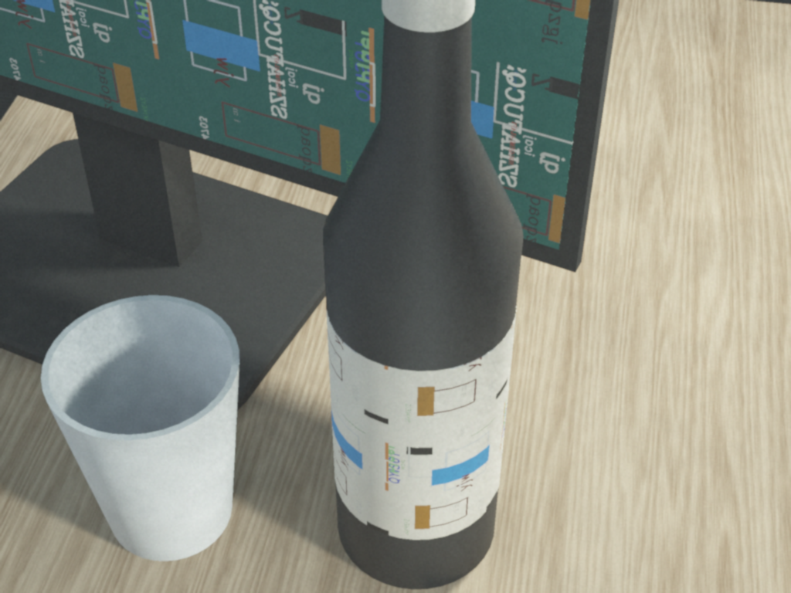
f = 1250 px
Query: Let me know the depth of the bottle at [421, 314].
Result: 452 millimetres.
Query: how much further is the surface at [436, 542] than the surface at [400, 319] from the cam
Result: 99 millimetres.
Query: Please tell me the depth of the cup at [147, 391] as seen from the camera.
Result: 595 millimetres.
